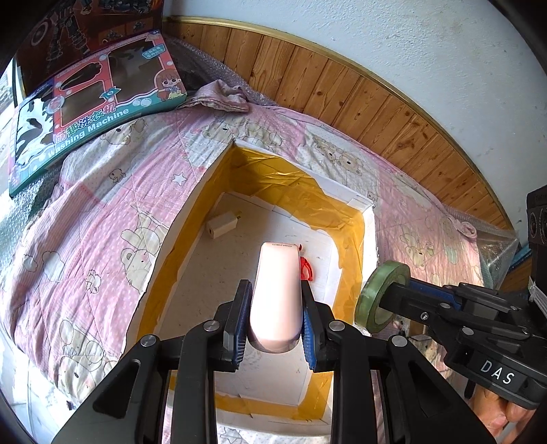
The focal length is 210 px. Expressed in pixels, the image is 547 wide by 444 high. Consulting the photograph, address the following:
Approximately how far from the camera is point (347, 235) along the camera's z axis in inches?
12.65

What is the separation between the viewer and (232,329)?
2.92 inches

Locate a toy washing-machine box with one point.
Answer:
(85, 113)

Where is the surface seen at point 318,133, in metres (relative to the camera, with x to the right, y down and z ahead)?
(0.125, -0.269, 0.526)

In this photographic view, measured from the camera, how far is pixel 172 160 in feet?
1.159

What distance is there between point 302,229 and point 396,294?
0.224 m

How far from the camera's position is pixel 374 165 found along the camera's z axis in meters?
0.548

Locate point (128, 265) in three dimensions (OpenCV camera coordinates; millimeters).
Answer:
(-208, 50, 249)

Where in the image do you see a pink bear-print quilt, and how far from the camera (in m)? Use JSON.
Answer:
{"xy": [103, 212], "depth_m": 0.265}

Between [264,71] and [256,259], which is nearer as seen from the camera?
[256,259]

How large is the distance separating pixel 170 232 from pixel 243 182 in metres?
0.167

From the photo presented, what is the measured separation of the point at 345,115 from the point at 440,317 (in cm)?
55.5

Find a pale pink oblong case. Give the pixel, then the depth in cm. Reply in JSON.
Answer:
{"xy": [277, 290], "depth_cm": 10.1}

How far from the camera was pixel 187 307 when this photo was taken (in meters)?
0.252

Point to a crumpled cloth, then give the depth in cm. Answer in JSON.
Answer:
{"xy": [222, 97], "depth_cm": 42.0}

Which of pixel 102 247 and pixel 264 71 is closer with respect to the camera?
pixel 102 247

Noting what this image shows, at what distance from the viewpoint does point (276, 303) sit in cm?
9.4

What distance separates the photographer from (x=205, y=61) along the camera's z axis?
1.398ft

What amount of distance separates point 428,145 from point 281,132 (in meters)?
0.441

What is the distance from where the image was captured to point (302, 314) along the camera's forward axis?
94 millimetres
